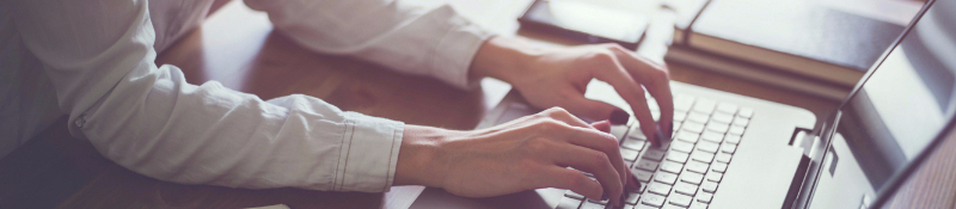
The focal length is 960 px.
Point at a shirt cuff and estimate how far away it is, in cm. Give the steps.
Position in the image: (368, 153)
Edges: (356, 190), (379, 118)
Span in the image = √((379 − 356)² + (190 − 118)²) = 76 px
Real span ≈ 6.8 cm
Distance from the camera = focal length × real span ÷ span in the image = 960 × 6.8 ÷ 76 = 85.9 cm
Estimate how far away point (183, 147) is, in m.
0.85
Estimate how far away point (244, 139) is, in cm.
85.8
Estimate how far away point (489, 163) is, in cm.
86.4
